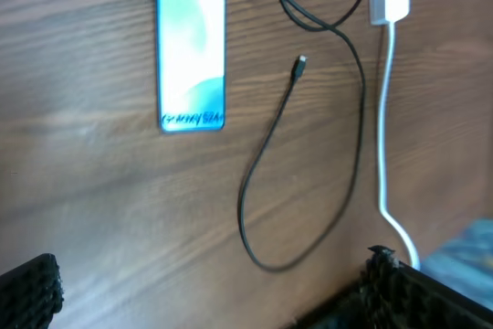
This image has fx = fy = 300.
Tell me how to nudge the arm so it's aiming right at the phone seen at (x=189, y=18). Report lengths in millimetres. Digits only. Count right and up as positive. (-14, +73)
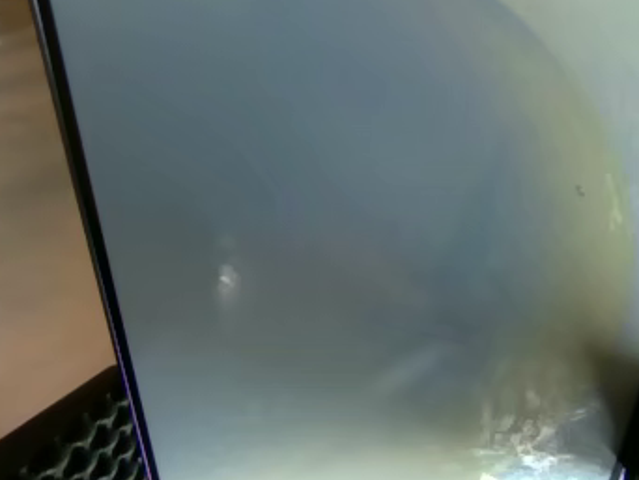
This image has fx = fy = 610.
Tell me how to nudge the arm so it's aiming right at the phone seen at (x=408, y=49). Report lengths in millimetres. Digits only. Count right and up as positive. (+6, +56)
